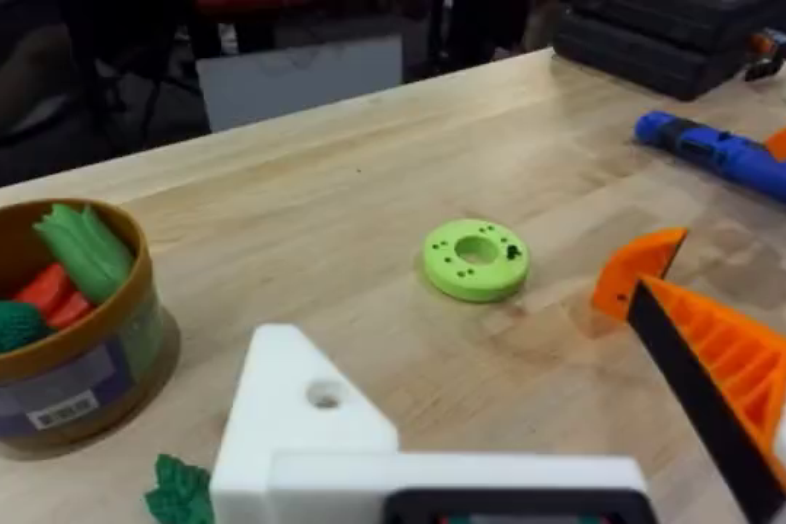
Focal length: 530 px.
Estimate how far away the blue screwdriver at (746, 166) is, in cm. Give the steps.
Real size ≈ 4.4 cm
Edge pixels: (741, 184), (755, 143)
Apparent size = √((755 − 741)² + (184 − 143)²) = 43 px
Distance from the camera = focal length × real size / apparent size = 530 × 4.4 / 43 = 54.2 cm
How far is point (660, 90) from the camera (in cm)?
73.5
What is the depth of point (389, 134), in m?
0.63
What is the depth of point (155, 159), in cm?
57.8
